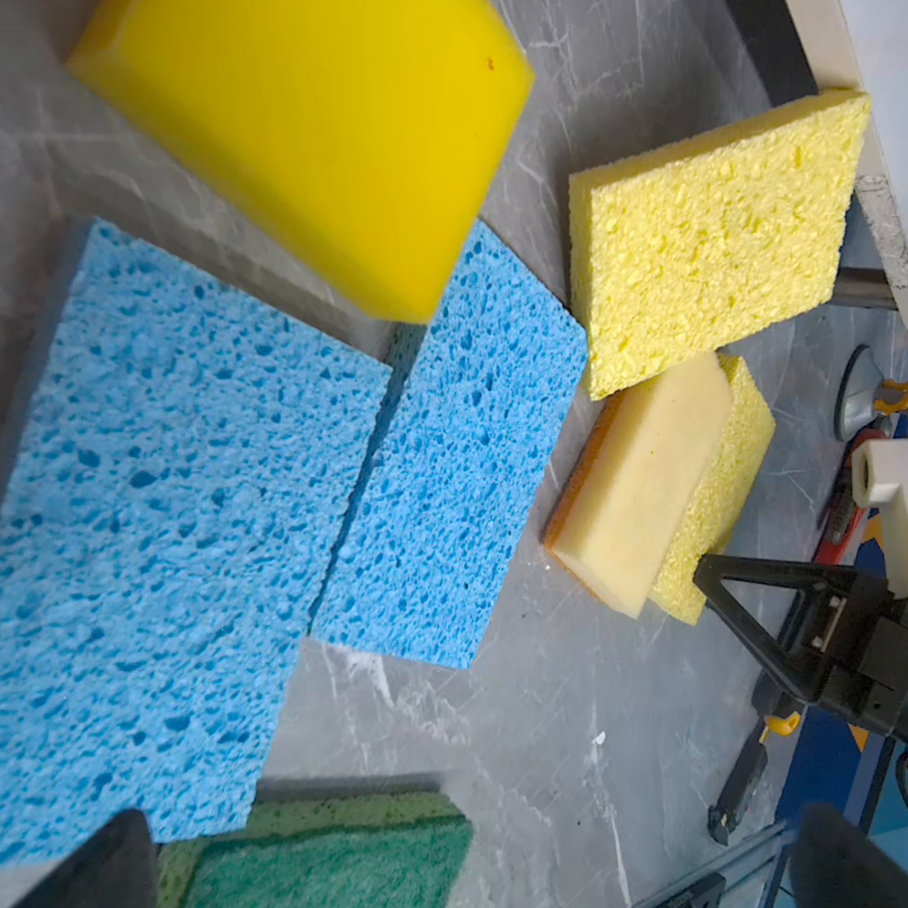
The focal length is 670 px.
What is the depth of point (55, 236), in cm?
13.1
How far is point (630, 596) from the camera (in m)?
0.297
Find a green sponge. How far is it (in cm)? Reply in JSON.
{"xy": [304, 905], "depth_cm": 19.4}
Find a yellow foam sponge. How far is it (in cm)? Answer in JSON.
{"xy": [709, 224], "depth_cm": 23.6}
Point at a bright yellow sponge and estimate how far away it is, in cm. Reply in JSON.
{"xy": [722, 490], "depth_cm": 35.8}
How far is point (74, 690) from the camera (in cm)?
13.7
